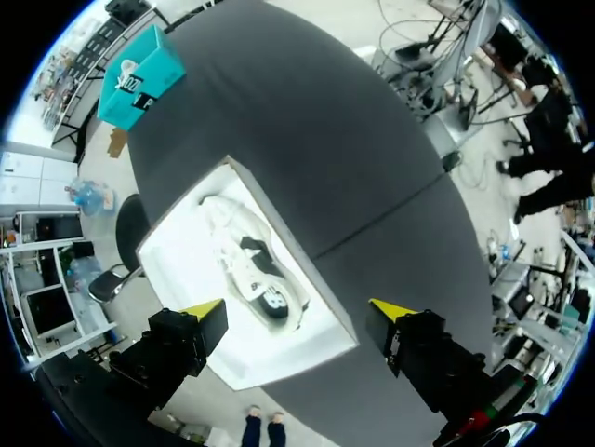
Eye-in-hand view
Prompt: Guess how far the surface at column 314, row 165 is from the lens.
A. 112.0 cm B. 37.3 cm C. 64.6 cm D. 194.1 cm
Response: B

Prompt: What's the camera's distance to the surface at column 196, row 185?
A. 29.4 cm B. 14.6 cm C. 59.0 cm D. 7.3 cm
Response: A

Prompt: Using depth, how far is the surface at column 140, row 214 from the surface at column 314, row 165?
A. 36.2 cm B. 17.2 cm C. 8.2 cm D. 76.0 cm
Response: D

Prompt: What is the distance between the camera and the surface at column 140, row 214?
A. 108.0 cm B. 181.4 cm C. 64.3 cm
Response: C

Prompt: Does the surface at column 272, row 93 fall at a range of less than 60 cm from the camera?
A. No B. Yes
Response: B

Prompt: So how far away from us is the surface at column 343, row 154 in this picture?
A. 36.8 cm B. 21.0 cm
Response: A

